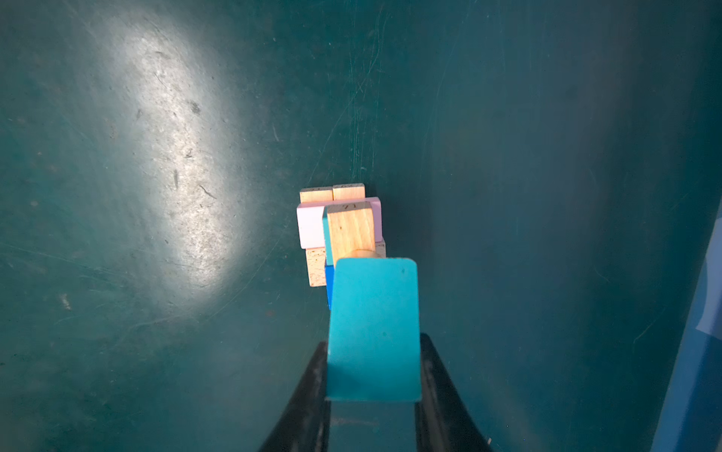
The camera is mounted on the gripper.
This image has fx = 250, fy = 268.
[INFO] width across the teal block @ column 374, row 347: 29 mm
[INFO] the teal block @ column 374, row 347 distance to camera: 80 mm
